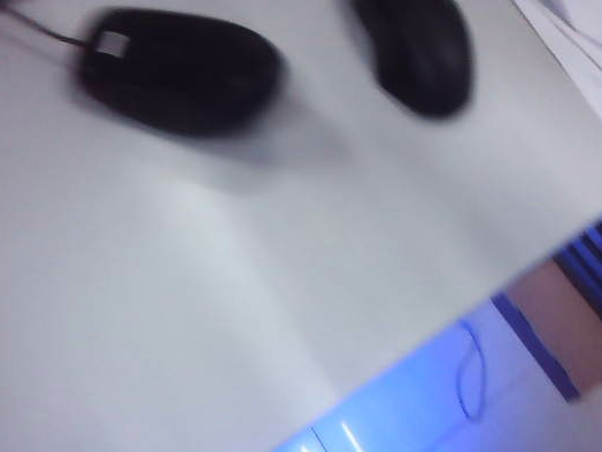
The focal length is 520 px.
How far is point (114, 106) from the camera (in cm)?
28.1
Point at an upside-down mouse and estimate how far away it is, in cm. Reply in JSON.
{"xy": [178, 70], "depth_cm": 26.6}
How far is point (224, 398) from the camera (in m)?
0.245
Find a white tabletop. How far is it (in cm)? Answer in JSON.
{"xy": [169, 345], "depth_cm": 24.9}
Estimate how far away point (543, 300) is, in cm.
120.3
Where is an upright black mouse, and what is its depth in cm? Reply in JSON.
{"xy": [417, 52], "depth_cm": 31.7}
